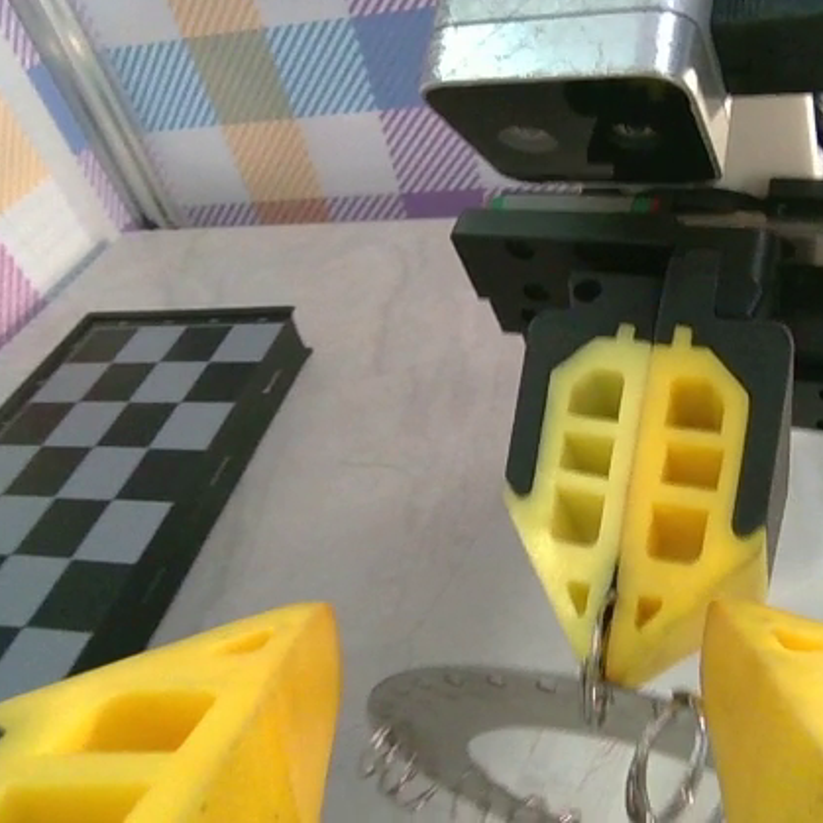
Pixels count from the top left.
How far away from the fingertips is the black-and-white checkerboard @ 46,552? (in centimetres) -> The black-and-white checkerboard @ 46,552 sits 41.4cm from the gripper's fingertips.
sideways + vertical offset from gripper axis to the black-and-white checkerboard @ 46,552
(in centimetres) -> The alignment correction needed for the black-and-white checkerboard @ 46,552 in the tool frame is 25.2cm to the left and 20.5cm down.
